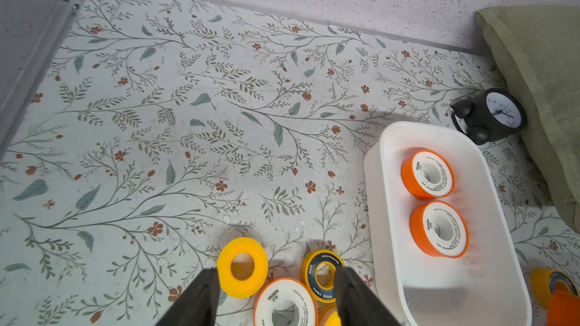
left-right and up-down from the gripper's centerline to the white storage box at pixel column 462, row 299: Right: 9.4 inches, down: 7.8 inches
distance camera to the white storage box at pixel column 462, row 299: 11.2 inches
